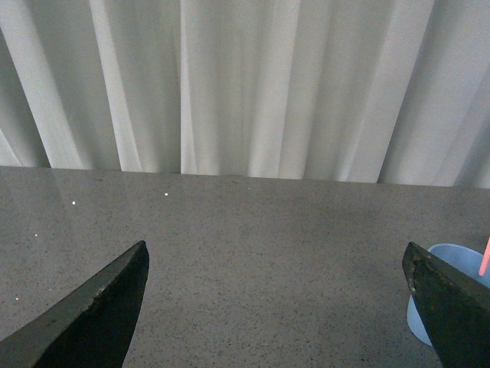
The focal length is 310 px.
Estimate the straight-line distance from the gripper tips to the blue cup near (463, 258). 13.7 in
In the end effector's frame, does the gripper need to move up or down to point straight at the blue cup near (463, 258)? down
